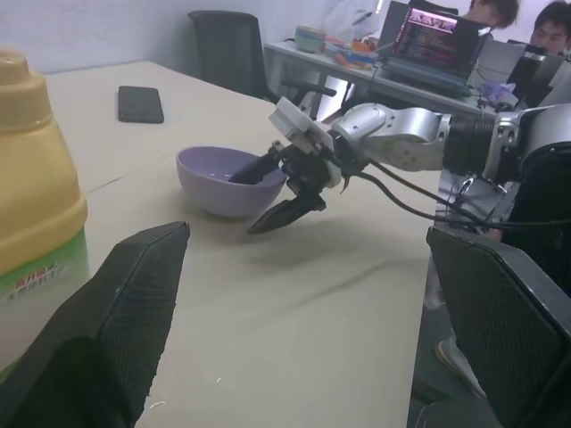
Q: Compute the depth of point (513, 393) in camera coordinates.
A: 6 cm
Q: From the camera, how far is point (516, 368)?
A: 6 cm
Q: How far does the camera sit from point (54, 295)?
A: 18 cm
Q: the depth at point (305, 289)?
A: 35 cm
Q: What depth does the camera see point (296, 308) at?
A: 33 cm
